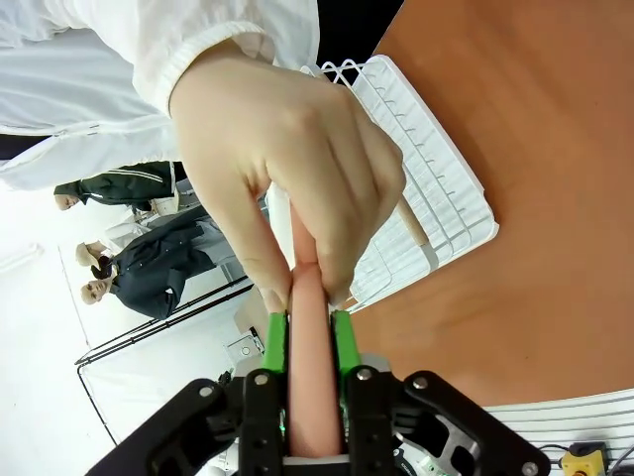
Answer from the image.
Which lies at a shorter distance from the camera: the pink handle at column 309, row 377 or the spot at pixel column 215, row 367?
The pink handle at column 309, row 377.
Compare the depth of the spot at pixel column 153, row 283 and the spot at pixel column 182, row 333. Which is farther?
The spot at pixel column 182, row 333.
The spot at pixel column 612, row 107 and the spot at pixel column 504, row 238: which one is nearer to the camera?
The spot at pixel column 612, row 107.
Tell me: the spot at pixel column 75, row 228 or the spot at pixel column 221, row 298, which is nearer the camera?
The spot at pixel column 221, row 298.
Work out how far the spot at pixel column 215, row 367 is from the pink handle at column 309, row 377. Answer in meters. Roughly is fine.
Around 3.5 m.
